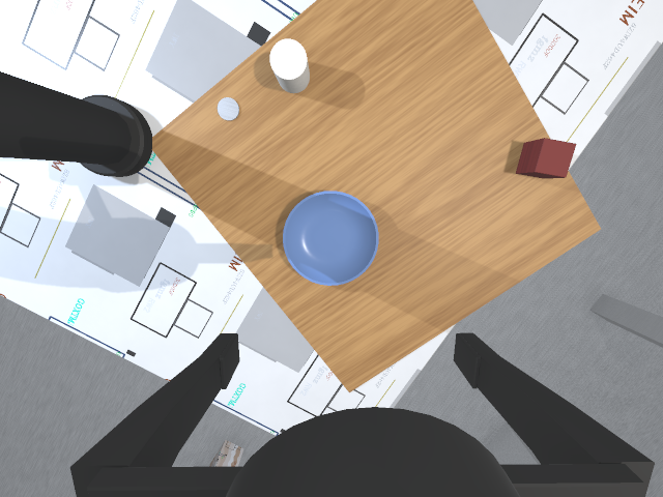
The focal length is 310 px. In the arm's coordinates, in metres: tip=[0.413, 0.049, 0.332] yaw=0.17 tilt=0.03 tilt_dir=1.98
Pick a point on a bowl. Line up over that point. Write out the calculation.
Bowl: pixel (330, 238)
Where the gripper would land: (336, 249)
Gap right in the image ≈ -0.007 m
Gap up in the image ≈ 0.014 m
Image right, in the arm's axes = (cos(yaw), sin(yaw)) = (cos(0.17), sin(0.17)) = (0.986, 0.169)
Image up, in the arm's axes = (-sin(yaw), cos(yaw)) = (-0.169, 0.986)
Move = gap right × image right + gap up × image up = -0.007 × (0.986, 0.169) + 0.014 × (-0.169, 0.986) = (-0.009, 0.013) m
Target = tip + move = (0.413, 0.049) + (-0.009, 0.013) = (0.404, 0.062) m
Length of the move = √((-0.009)² + 0.013²) = 0.016 m
Already lined up (within 0.02 m)? 0.016 < 0.02, so yes
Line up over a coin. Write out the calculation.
Coin: pixel (228, 109)
Where the gripper would land: (336, 249)
Gap right in the image ≈ -0.129 m
Gap up in the image ≈ 0.169 m
Image right, in the arm's axes = (cos(yaw), sin(yaw)) = (cos(0.17), sin(0.17)) = (0.986, 0.169)
Image up, in the arm's axes = (-sin(yaw), cos(yaw)) = (-0.169, 0.986)
Move = gap right × image right + gap up × image up = -0.129 × (0.986, 0.169) + 0.169 × (-0.169, 0.986) = (-0.156, 0.145) m
Target = tip + move = (0.413, 0.049) + (-0.156, 0.145) = (0.257, 0.194) m
Length of the move = √((-0.156)² + 0.145²) = 0.213 m
Already lined up (within 0.02 m)? 0.213 ≥ 0.02, so no
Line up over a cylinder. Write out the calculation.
Cylinder: pixel (290, 65)
Where the gripper would land: (336, 249)
Gap right in the image ≈ -0.050 m
Gap up in the image ≈ 0.200 m
Image right, in the arm's axes = (cos(yaw), sin(yaw)) = (cos(0.17), sin(0.17)) = (0.986, 0.169)
Image up, in the arm's axes = (-sin(yaw), cos(yaw)) = (-0.169, 0.986)
Move = gap right × image right + gap up × image up = -0.050 × (0.986, 0.169) + 0.200 × (-0.169, 0.986) = (-0.083, 0.189) m
Target = tip + move = (0.413, 0.049) + (-0.083, 0.189) = (0.330, 0.238) m
Length of the move = √((-0.083)² + 0.189²) = 0.206 m
Already lined up (within 0.02 m)? 0.206 ≥ 0.02, so no
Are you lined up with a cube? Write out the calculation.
Cube: pixel (545, 158)
Where the gripper would land: (336, 249)
Gap right in the image ≈ 0.232 m
Gap up in the image ≈ 0.111 m
Image right, in the arm's axes = (cos(yaw), sin(yaw)) = (cos(0.17), sin(0.17)) = (0.986, 0.169)
Image up, in the arm's axes = (-sin(yaw), cos(yaw)) = (-0.169, 0.986)
Move = gap right × image right + gap up × image up = 0.232 × (0.986, 0.169) + 0.111 × (-0.169, 0.986) = (0.210, 0.149) m
Target = tip + move = (0.413, 0.049) + (0.210, 0.149) = (0.623, 0.198) m
Length of the move = √(0.210² + 0.149²) = 0.257 m
Lined up (within 0.02 m)? 0.257 ≥ 0.02, so no
